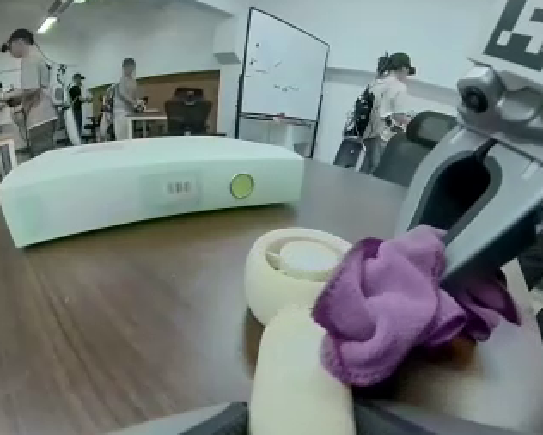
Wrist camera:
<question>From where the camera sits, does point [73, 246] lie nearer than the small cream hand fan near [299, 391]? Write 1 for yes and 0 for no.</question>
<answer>0</answer>
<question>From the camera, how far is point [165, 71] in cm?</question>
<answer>Around 408.7 cm.</answer>
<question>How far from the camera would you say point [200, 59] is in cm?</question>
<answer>Around 375.6 cm.</answer>
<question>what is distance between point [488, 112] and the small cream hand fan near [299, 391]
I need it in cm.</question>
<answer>Around 17.9 cm.</answer>
